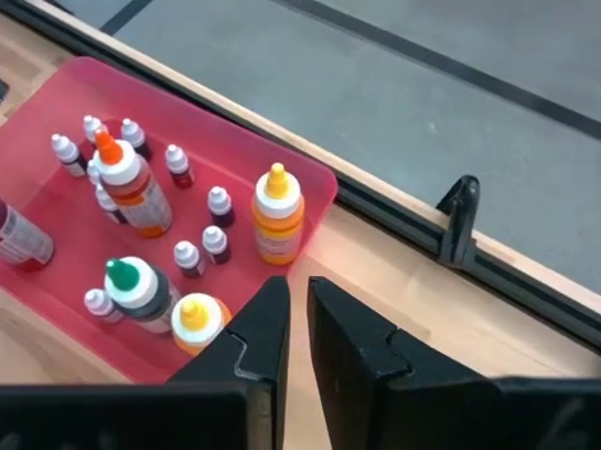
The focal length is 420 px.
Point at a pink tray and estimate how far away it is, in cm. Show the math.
Pixel: (13, 166)
Edge pixels: (49, 319), (195, 106)
Span in pixels = sqrt((195 - 49)^2 + (319 - 106)^2) = 258 px
True span ≈ 20.3 cm
Depth = focal length * true span / span in pixels = 420 * 20.3 / 258 = 33.0 cm
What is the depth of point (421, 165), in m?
1.369
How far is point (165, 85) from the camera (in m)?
0.403
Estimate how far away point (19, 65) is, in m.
0.438
